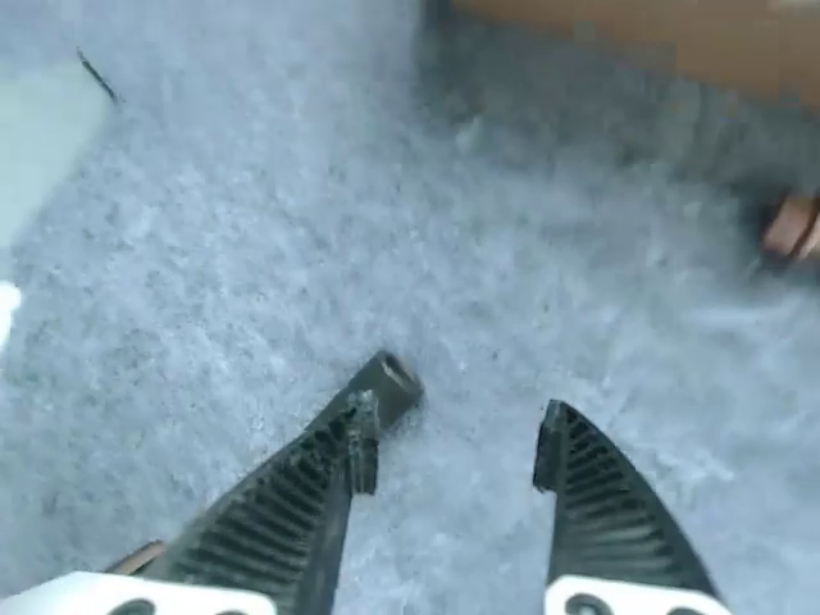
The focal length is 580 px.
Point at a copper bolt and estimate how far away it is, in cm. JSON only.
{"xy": [792, 233], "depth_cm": 13.0}
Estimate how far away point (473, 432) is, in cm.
16.4
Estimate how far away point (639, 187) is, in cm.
15.5
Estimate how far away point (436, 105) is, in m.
0.177
